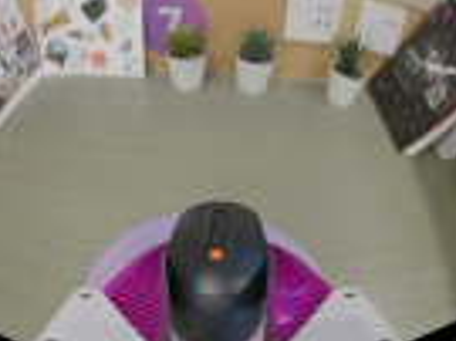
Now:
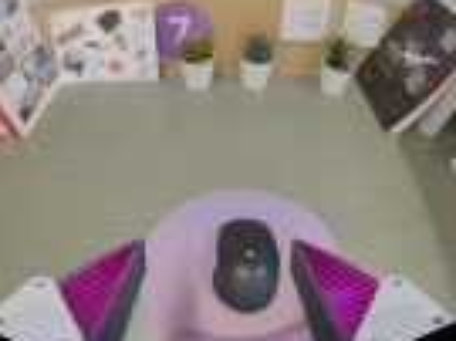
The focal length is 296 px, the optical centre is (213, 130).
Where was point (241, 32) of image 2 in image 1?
[239, 27]
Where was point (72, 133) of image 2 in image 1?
[43, 129]
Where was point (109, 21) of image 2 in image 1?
[95, 9]
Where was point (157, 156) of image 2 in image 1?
[126, 163]
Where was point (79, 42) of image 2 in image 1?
[62, 30]
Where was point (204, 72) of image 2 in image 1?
[194, 71]
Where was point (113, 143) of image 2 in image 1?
[82, 143]
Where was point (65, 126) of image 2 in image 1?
[38, 121]
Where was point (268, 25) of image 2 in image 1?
[271, 21]
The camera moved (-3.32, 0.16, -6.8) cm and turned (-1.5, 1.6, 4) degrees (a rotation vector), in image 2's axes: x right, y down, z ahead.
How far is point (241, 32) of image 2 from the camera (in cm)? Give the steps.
In image 1: (239, 27)
Lens distortion: too large to triangulate
Depth by eye: about 51.1 cm
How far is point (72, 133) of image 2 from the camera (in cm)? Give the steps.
In image 1: (43, 129)
Lens distortion: too large to triangulate
Depth by eye: about 45.3 cm
